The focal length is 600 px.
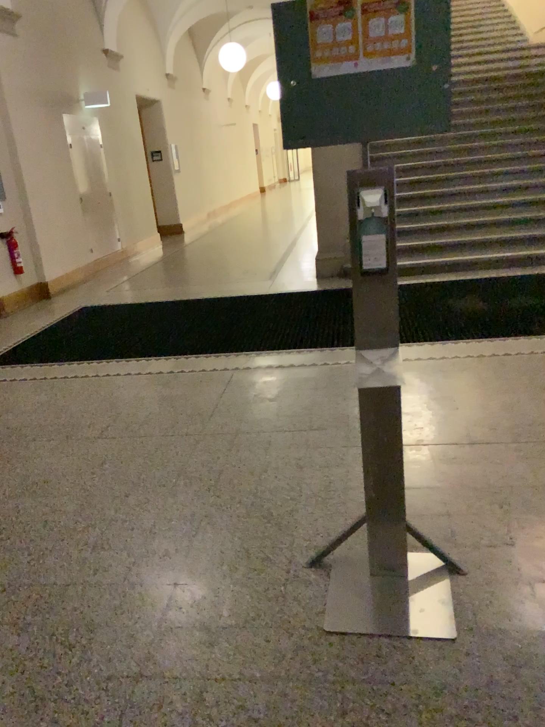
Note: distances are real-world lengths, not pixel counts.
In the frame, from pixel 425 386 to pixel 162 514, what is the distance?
1.79m

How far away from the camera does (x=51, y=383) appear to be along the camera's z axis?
4332 mm

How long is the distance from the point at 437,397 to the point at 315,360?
106 cm

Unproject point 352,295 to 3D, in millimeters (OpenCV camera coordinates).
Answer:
(235, -175, 1747)

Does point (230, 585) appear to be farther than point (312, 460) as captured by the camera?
No

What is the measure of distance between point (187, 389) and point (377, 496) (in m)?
2.17

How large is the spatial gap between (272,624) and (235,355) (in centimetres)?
283

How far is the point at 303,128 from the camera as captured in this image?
5.91 feet

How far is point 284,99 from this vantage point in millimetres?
1783

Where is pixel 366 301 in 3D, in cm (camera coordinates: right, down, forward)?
(28, -16, 175)

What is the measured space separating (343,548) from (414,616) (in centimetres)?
41

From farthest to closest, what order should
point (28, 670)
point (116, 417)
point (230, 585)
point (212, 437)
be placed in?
point (116, 417), point (212, 437), point (230, 585), point (28, 670)

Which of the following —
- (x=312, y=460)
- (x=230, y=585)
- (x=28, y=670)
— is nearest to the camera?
(x=28, y=670)

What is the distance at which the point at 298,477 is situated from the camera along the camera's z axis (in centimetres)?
276

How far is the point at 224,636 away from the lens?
187cm

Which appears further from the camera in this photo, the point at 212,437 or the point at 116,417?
the point at 116,417

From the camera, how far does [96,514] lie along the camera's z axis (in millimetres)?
2604

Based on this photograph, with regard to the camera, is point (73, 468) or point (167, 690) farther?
point (73, 468)

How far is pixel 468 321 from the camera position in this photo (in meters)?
4.66

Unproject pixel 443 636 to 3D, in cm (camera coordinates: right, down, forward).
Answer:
(51, 83, 177)

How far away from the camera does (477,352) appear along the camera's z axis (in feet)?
13.2

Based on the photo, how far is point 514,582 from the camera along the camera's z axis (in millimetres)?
1962

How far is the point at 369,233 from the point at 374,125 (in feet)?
1.27
